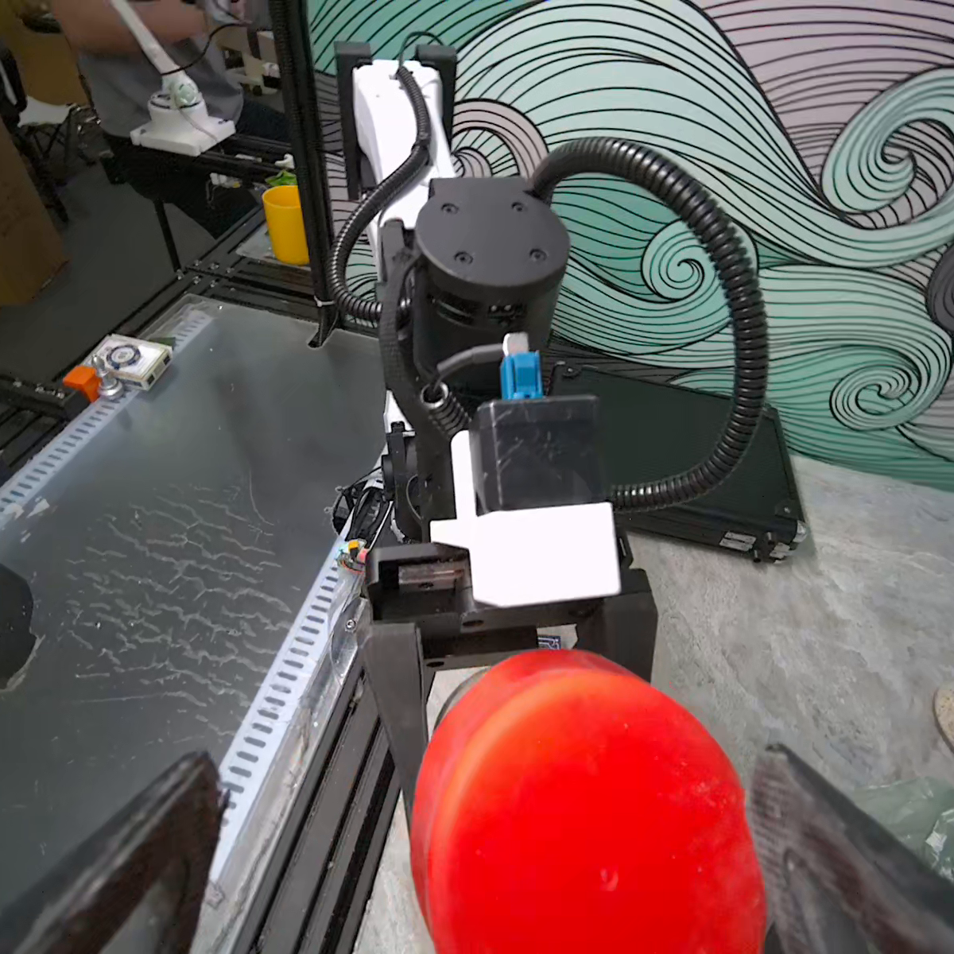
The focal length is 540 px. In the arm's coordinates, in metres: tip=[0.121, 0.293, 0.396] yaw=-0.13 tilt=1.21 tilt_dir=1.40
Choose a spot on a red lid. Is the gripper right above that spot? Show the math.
Red lid: pixel (583, 793)
Going straight down, the gripper lands at: (476, 776)
Gap right in the image: about 0.018 m
Gap up in the image: about -0.003 m
Image right, in the arm's axes = (cos(yaw), sin(yaw)) = (cos(-0.13), sin(-0.13)) = (0.992, -0.130)
Image up, in the arm's axes = (-sin(yaw), cos(yaw)) = (0.130, 0.992)
Move = gap right * image right + gap up * image up = 0.018 * (0.992, -0.130) + (-0.003) * (0.130, 0.992) = (0.017, -0.005) m
Goal = tip + move = (0.121, 0.293) + (0.017, -0.005) = (0.138, 0.288) m
Length of the move = sqrt(0.017^2 + (-0.005)^2) = 0.018 m
Lined up (within 0.02 m)? 0.018 < 0.02, so yes
